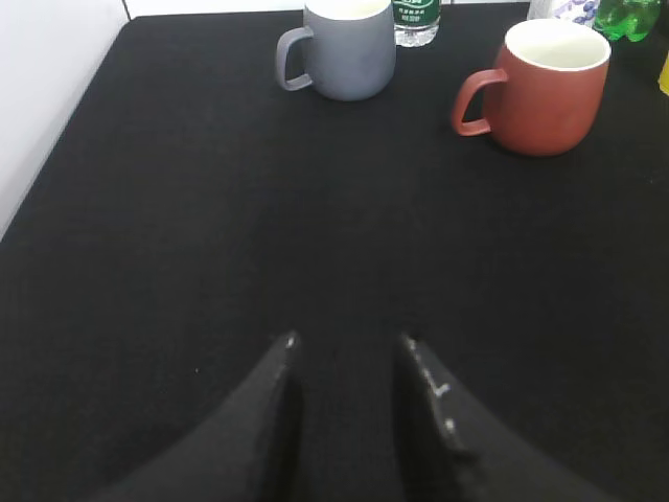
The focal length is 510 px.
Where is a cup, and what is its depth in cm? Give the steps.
Location: (541, 96)
Opposite edges: (489, 70), (600, 104)
Size in pixels = √((600 - 489)² + (104 - 70)²) = 116 px
Real size ≈ 9.0 cm
Distance from the camera = focal length · real size / size in pixels = 510 · 9.0 / 116 = 39.6 cm
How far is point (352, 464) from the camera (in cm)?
26.9
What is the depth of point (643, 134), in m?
0.45
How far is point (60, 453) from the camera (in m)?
0.28
